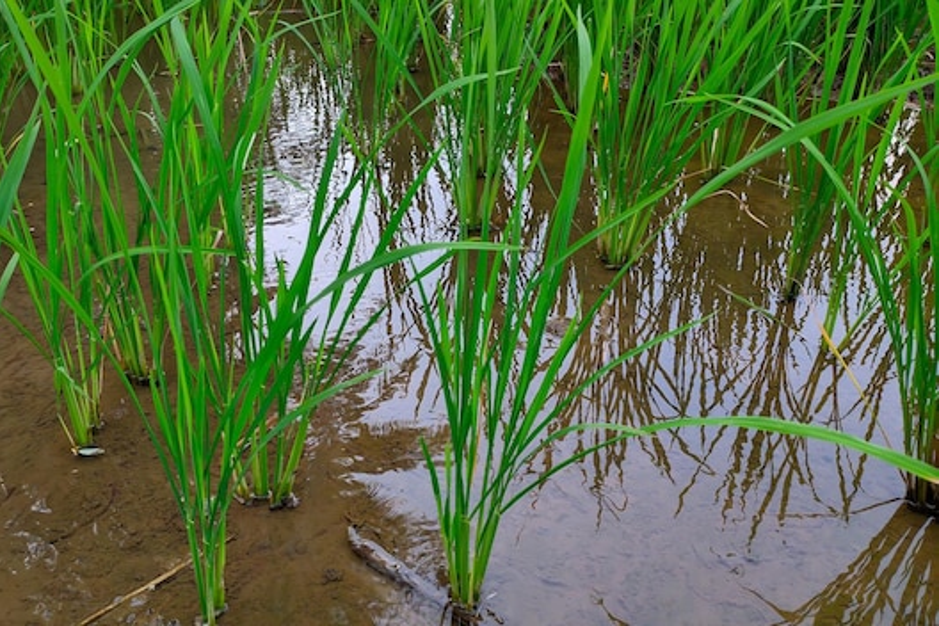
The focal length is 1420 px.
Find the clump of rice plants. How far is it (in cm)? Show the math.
Location: (500, 365)
Endpoints: (452, 600), (580, 18)
Size in the image = sqrt((580 - 452)^2 + (600 - 18)^2) = 596 px
Physical size ≈ 45.0 cm
Distance from the camera = focal length * physical size / size in the image = 1420 * 45.0 / 596 = 107.2 cm
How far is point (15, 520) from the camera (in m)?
1.17
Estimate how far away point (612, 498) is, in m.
1.20
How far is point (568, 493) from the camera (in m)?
1.20
